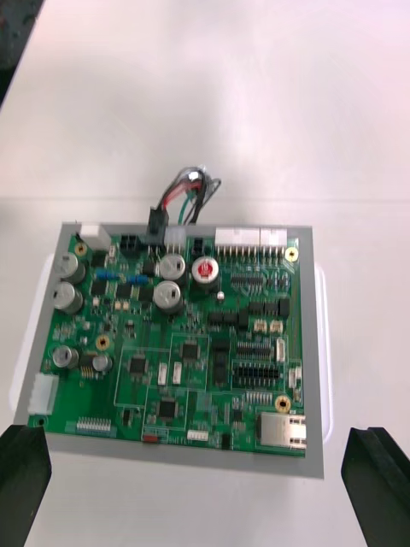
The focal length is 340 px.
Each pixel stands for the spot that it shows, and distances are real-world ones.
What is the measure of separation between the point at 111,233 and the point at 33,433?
0.186m

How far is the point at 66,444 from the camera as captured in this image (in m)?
0.208

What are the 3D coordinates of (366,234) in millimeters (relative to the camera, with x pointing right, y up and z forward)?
(193, 46, 389)

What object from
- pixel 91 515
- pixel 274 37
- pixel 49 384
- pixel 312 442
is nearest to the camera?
pixel 312 442

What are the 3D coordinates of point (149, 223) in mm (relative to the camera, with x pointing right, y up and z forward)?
(-36, 37, 242)

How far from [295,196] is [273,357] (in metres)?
0.266

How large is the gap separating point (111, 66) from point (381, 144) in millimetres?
443

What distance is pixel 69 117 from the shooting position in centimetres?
51.6

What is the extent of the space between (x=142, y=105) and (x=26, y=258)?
28.7 cm

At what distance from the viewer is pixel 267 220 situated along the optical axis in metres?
0.408

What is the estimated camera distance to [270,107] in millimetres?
486

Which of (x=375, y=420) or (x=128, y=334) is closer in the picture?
(x=128, y=334)

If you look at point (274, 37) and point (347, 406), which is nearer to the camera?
point (347, 406)

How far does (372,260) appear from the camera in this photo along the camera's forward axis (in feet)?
1.233

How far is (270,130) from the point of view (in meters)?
0.468

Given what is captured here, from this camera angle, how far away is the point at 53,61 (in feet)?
1.899

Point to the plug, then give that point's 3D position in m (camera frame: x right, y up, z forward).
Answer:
[155,224], at (-0.032, 0.036, 0.241)

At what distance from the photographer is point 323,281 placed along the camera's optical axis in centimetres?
36.9
